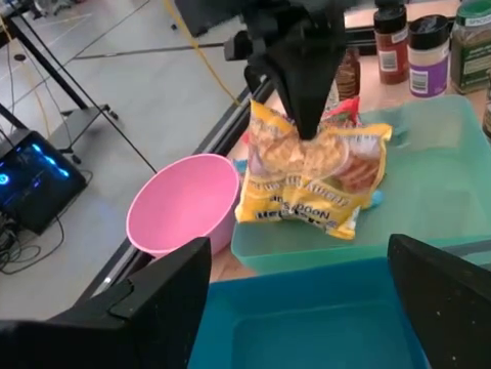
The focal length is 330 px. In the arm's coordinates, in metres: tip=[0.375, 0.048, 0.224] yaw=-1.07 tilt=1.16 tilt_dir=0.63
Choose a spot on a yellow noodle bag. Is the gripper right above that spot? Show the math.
Yellow noodle bag: at (310, 175)
Spot straight below the gripper: below the image
Gap right in the image ~ -0.002 m
Gap up in the image ~ 0.136 m
Image right, in the arm's axes = (cos(yaw), sin(yaw)) = (cos(-1.07), sin(-1.07)) = (0.480, -0.877)
Image up, in the arm's axes = (-sin(yaw), cos(yaw)) = (0.877, 0.480)
Move = gap right * image right + gap up * image up = -0.002 * (0.480, -0.877) + 0.136 * (0.877, 0.480) = (0.118, 0.067) m
Target = tip + move = (0.375, 0.048) + (0.118, 0.067) = (0.493, 0.115) m
Length of the move = sqrt(0.118**2 + 0.067**2) = 0.136 m
Lined up (within 0.02 m)? 0.136 >= 0.02, so no
